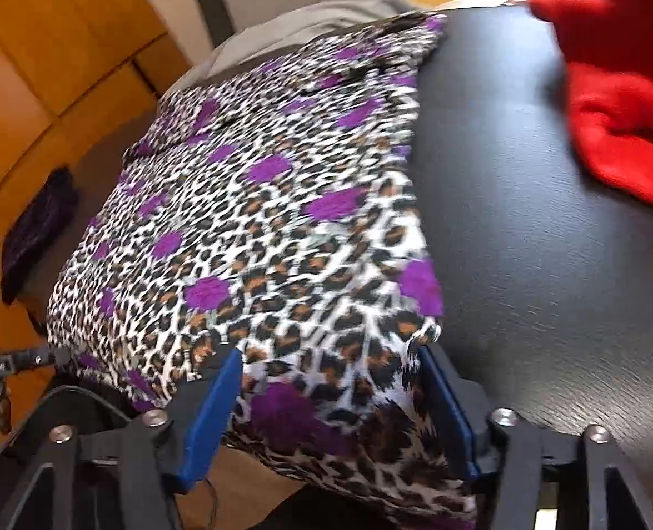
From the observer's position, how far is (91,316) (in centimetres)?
24.5

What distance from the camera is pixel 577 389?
3.79 inches

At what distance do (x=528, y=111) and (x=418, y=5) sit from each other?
0.786 metres

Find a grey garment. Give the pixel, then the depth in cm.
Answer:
(306, 20), 71.5 cm

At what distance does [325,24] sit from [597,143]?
769 millimetres

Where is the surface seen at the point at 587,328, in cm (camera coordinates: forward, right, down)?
(10.7, 10.5, 2.6)

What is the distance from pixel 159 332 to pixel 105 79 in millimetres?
1348

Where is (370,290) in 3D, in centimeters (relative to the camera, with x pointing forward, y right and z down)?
(14.4, 1.9, 1.1)

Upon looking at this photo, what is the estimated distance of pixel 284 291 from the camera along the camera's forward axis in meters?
0.166

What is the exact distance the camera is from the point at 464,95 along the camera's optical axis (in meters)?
0.230

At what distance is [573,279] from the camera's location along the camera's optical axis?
0.121m

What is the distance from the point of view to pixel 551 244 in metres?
0.135

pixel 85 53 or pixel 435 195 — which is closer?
pixel 435 195

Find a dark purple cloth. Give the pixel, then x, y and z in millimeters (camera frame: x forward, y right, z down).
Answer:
(39, 225), at (457, -522, -68)

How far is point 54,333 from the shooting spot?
0.286 metres

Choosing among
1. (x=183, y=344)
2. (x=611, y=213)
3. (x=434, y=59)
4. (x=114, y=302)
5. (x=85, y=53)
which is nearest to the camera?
(x=611, y=213)

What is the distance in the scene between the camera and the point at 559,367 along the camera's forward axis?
0.343 feet

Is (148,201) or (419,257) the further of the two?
(148,201)

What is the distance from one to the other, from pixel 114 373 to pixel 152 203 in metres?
0.169
